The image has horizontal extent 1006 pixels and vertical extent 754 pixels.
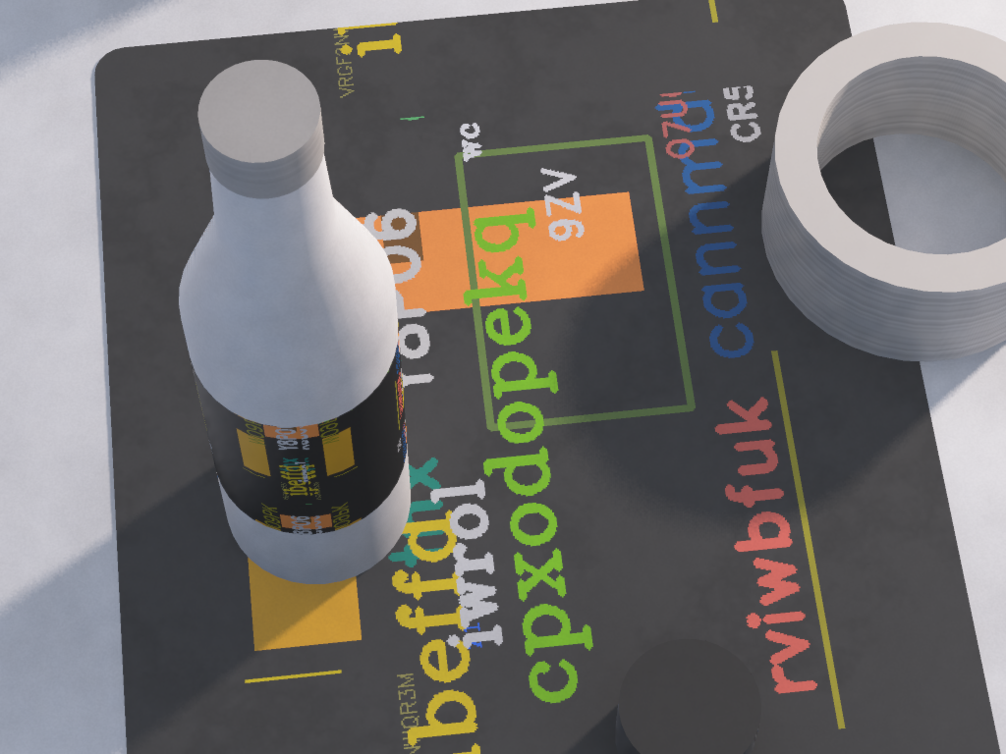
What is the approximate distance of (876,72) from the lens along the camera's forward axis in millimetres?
866

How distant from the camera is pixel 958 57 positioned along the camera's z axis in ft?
2.832

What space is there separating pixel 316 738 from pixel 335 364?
0.505ft

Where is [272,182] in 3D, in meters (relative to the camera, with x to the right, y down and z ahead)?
(-0.057, -0.048, 0.639)

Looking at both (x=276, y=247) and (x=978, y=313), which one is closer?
(x=276, y=247)

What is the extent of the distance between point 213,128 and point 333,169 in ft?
0.871

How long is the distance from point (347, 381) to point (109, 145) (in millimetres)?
228

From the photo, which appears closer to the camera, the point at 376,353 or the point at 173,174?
the point at 376,353

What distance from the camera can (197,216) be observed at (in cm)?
89.1

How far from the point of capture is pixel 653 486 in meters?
0.845

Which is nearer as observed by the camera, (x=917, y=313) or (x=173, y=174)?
(x=917, y=313)

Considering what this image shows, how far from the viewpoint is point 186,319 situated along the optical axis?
712mm

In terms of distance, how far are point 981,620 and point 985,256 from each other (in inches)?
4.57

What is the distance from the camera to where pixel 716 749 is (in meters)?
0.775

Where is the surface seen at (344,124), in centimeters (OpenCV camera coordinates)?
(-5.5, -8.8, 90.8)

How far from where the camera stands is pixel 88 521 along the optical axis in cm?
84.0

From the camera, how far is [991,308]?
839 millimetres
